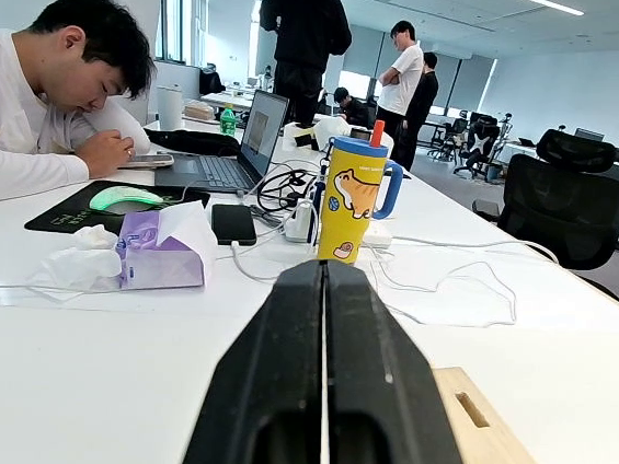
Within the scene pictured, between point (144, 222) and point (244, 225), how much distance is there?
205 millimetres

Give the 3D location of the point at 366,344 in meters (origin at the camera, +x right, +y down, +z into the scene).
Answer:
(0.011, 0.021, 0.061)

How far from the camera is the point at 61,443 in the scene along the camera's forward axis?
242mm

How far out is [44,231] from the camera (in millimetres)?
526

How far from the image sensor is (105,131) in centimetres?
81.0

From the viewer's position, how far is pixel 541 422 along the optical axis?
32.1 centimetres

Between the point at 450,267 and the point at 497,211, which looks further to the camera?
the point at 497,211

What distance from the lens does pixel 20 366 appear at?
0.978ft

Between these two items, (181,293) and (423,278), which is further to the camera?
(423,278)

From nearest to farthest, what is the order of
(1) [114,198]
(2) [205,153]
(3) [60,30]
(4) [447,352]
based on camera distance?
(4) [447,352] → (1) [114,198] → (3) [60,30] → (2) [205,153]

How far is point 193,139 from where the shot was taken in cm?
116.3

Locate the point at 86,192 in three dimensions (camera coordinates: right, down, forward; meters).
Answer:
(-0.455, -0.081, 0.698)

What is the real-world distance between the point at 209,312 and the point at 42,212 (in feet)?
1.312

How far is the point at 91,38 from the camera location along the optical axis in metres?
0.777

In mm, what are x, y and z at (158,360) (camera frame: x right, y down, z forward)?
(-149, 128, 328)

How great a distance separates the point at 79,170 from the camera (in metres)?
0.730

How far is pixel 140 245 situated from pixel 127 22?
68.6 cm

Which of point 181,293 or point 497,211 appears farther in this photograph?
point 497,211

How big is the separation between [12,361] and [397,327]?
0.385 metres

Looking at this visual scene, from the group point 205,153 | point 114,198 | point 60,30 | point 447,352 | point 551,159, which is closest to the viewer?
point 447,352

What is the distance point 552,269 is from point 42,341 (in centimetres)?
88.3

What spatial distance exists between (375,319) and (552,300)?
674mm

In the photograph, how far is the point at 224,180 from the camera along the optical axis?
2.966 ft
